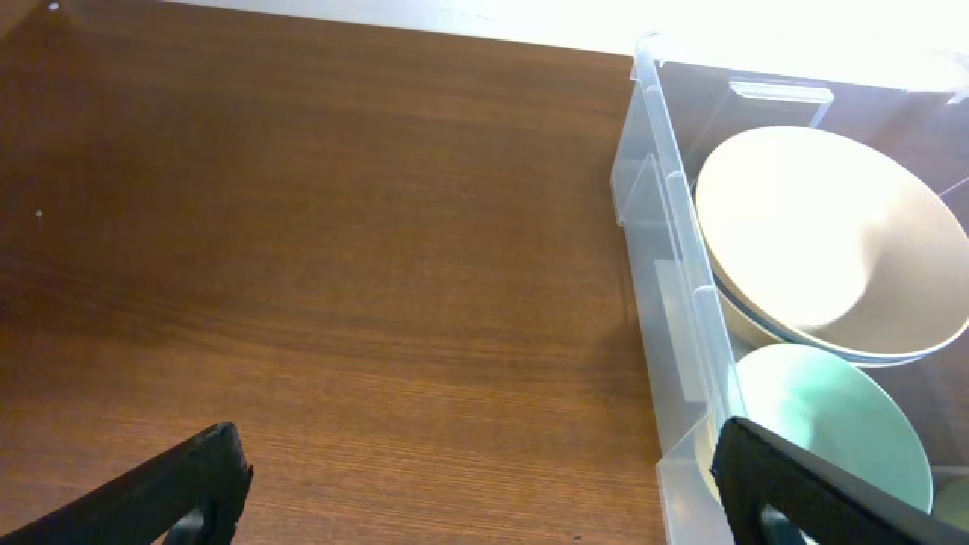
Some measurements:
**Camera-to-container seen at (715, 90) range?**
0.413 m

**In this picture, the container seen at (715, 90) is left of the gripper or right?**
right

**Should the gripper go up or down in the onboard camera view so it's aimed squarely at the container seen at (715, 90)?**
up

